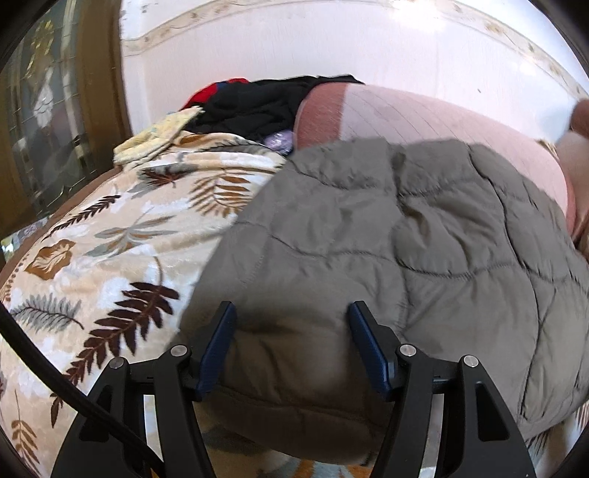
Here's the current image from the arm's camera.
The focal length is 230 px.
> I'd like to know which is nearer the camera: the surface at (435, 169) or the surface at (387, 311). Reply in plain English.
Of the surface at (435, 169) and the surface at (387, 311), the camera is closer to the surface at (387, 311).
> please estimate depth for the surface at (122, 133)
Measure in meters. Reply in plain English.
Looking through the camera, the surface at (122, 133) is about 0.744 m away.
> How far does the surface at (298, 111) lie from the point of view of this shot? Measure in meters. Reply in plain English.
The depth of the surface at (298, 111) is 0.461 m.
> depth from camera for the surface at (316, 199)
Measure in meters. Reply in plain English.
Measured from the camera, the surface at (316, 199) is 0.196 m away.
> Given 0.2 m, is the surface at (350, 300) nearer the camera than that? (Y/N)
Y
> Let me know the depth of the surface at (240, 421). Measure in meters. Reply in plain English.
The range from the camera to the surface at (240, 421) is 0.090 m.
